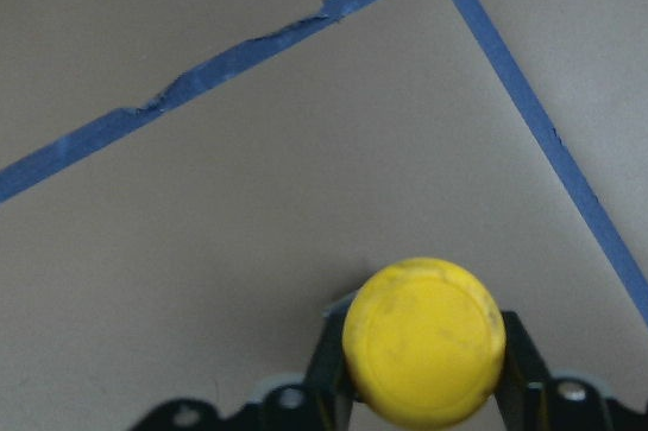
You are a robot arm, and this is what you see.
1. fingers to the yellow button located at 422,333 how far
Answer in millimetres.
roughly 27 millimeters
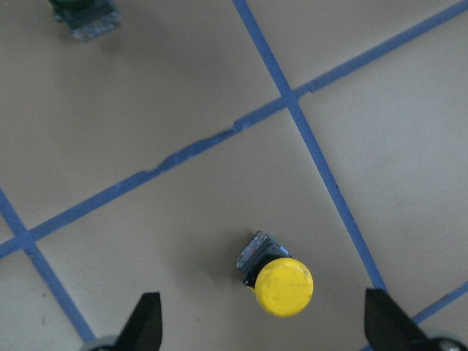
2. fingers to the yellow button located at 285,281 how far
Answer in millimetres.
roughly 64 millimeters
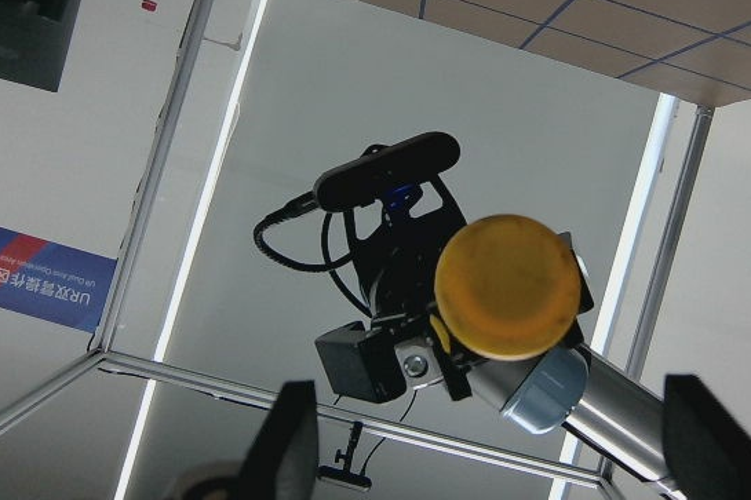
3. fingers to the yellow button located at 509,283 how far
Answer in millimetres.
roughly 30 millimeters
